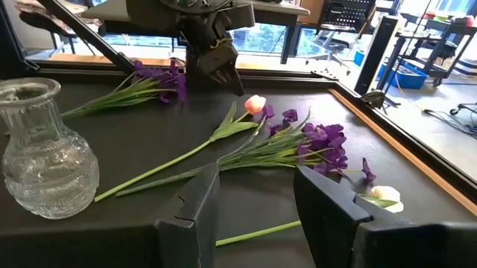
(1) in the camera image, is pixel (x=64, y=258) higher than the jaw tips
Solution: No.
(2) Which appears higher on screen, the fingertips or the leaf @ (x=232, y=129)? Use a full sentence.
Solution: In the camera image, the leaf @ (x=232, y=129) appears higher than the fingertips.
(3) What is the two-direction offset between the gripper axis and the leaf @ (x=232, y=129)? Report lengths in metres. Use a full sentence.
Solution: The alignment correction needed for the leaf @ (x=232, y=129) in the end effector's frame is 0.029 m left and 0.082 m down.
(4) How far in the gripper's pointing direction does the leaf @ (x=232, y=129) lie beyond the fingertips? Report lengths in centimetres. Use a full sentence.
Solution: The approach-axis offset between the TCP and the leaf @ (x=232, y=129) is 29.4 cm.
